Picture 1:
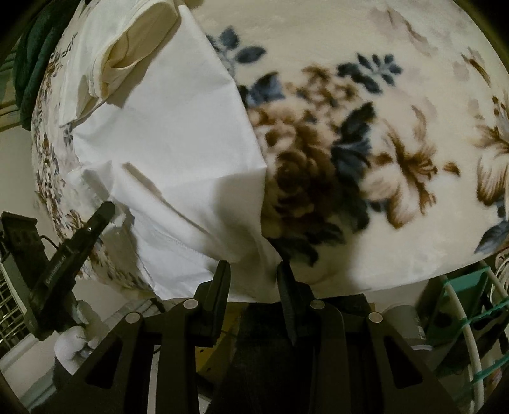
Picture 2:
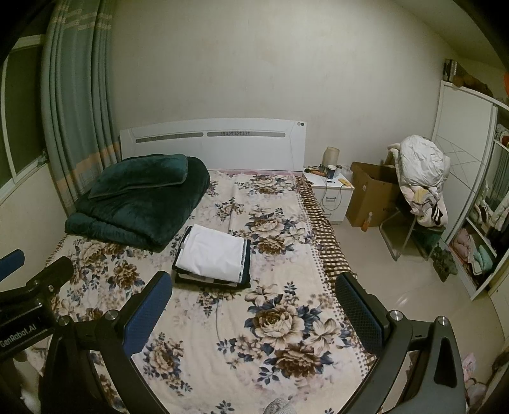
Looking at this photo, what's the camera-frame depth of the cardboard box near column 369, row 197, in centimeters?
Depth: 170.5 cm.
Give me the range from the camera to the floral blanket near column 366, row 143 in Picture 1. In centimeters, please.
It's roughly 10.6 cm from the lens.
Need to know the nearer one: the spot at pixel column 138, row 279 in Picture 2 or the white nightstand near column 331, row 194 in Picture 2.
That would be the spot at pixel column 138, row 279 in Picture 2.
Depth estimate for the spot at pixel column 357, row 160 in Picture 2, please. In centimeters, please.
About 179.5 cm.
